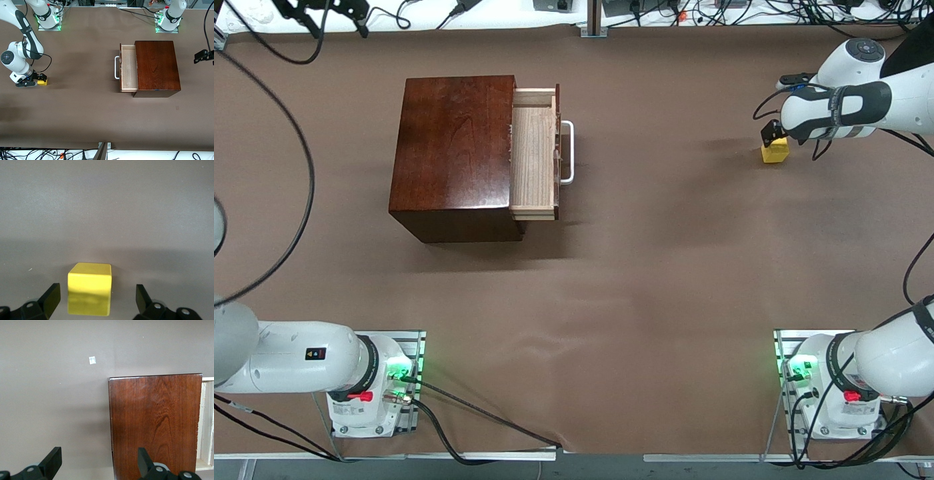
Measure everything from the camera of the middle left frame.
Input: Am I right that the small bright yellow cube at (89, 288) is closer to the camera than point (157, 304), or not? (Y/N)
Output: N
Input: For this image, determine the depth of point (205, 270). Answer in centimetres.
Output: About 19.0 centimetres
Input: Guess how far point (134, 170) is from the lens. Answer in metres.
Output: About 0.177 metres
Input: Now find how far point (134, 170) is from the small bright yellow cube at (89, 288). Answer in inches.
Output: About 6.5 inches
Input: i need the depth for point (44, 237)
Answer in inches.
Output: About 7.4 inches
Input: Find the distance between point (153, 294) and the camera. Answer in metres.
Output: About 0.195 metres
